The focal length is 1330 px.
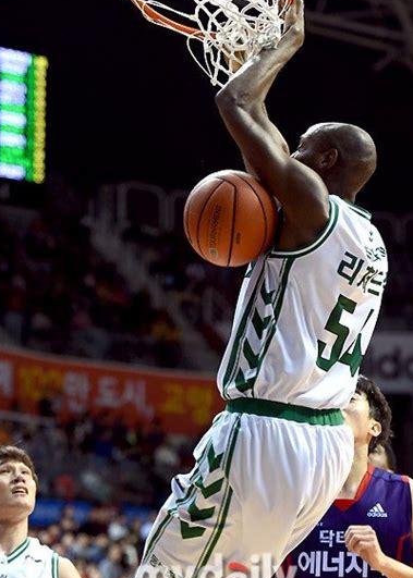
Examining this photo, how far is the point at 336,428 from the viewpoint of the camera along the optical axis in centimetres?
441

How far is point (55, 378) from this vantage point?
60.9 feet

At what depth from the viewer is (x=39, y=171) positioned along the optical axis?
628 inches

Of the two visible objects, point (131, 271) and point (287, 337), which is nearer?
point (287, 337)

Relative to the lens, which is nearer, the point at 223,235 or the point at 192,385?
the point at 223,235

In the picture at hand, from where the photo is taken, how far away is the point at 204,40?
17.1 ft

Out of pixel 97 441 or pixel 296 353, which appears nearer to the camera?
pixel 296 353

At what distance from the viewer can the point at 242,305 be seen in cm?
444

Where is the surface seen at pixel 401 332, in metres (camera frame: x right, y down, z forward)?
(3.30, 0.74, 22.56)

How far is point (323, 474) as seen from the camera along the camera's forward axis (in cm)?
427

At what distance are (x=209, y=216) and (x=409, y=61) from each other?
19.9 m

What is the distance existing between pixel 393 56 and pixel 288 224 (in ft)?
64.8

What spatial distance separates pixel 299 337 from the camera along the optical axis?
14.1 feet

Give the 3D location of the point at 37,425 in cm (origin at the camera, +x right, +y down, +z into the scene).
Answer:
(-222, 179, 1761)

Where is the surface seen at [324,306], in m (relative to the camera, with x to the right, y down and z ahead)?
(0.38, 0.06, 4.36)

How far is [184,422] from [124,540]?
5267mm

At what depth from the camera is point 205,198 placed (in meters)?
4.35

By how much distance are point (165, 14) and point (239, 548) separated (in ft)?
9.73

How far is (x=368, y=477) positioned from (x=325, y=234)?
1.47m

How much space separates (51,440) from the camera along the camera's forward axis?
17424 mm

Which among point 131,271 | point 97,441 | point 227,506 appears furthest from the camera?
point 131,271

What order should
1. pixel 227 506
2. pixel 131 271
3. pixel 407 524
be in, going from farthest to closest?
pixel 131 271 → pixel 407 524 → pixel 227 506

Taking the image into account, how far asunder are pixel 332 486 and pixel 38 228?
17135 millimetres
